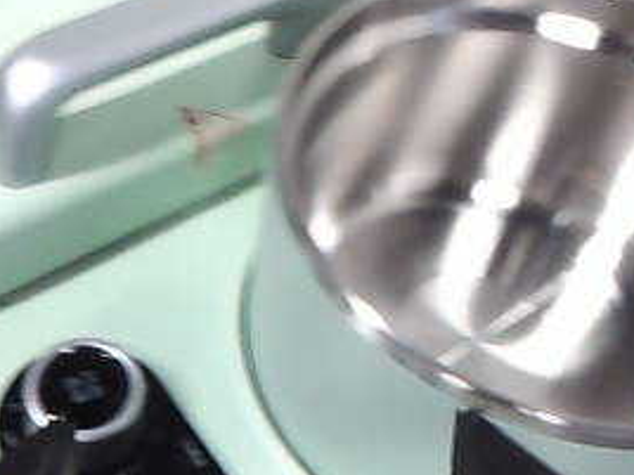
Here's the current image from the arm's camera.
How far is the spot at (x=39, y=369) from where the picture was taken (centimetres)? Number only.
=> 29.9
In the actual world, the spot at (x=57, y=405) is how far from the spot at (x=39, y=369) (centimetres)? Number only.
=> 1.3
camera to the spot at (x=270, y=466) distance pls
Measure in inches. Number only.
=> 12.4
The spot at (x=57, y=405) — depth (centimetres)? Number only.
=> 29.3
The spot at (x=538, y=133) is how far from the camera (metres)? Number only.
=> 0.340
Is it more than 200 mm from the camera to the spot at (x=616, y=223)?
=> yes
